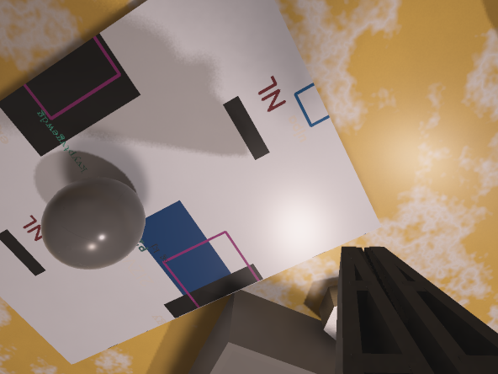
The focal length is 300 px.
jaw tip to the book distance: 4 inches
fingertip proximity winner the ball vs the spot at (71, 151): the ball
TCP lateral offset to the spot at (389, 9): right by 1 inch
